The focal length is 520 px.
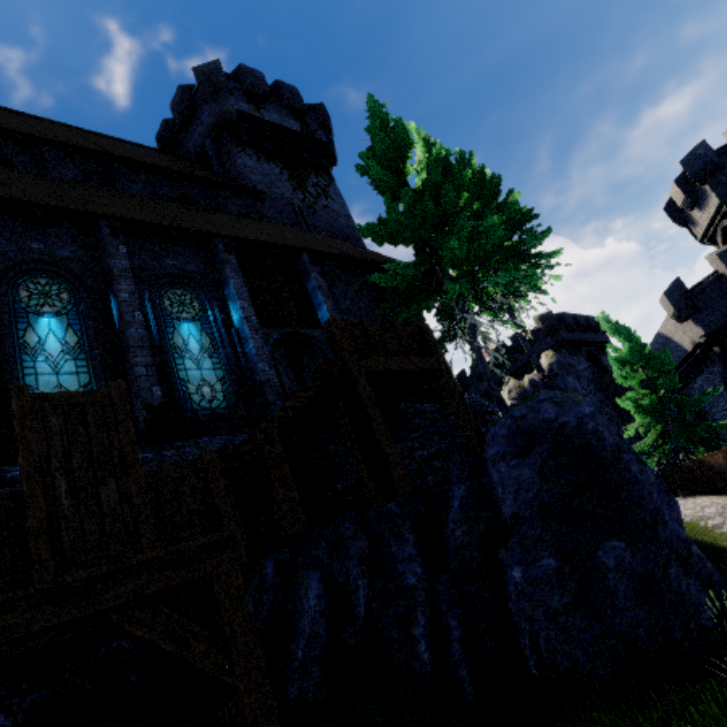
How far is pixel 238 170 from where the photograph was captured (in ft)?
77.5

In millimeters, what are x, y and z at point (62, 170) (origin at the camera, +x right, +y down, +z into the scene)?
(-9686, -6270, 16970)

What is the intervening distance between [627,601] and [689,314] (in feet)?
73.9

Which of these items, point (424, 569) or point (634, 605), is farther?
point (424, 569)

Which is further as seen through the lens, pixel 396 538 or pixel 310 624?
pixel 396 538

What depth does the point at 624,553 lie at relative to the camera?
1069 cm

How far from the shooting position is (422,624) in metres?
10.4

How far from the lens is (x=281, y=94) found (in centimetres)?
2710

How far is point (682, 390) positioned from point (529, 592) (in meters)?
32.6

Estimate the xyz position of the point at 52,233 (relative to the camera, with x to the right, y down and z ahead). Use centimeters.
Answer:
(-718, -304, 1226)

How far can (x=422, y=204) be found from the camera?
1522cm

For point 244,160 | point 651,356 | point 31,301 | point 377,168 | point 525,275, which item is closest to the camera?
point 31,301

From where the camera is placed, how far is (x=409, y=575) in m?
10.7

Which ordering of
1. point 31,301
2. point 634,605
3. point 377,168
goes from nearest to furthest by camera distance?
point 634,605, point 31,301, point 377,168

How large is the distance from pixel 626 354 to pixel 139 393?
24.4m

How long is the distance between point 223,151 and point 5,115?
8.41 m

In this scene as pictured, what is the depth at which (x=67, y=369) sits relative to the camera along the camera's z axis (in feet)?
35.8

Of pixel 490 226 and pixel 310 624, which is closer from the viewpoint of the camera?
pixel 310 624

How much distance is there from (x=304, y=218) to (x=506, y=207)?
30.3ft

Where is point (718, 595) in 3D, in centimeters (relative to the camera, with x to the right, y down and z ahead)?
(820, 533, 1174)

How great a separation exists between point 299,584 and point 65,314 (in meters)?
7.60

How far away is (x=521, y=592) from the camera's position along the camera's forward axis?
35.7ft

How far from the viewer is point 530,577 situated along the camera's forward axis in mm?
10866
